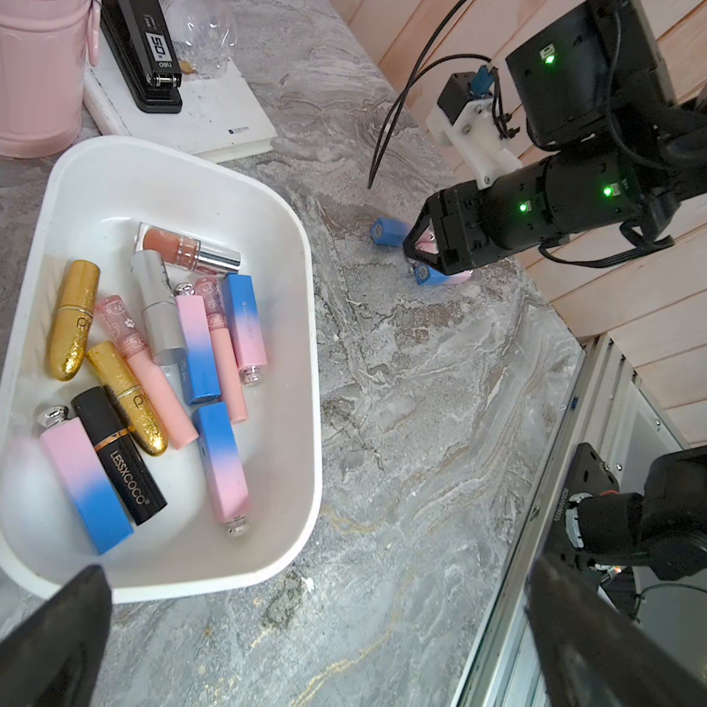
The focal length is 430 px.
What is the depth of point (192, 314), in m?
0.296
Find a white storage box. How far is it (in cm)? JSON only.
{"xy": [122, 182], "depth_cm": 28.2}
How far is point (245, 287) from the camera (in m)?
0.326
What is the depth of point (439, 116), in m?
0.367
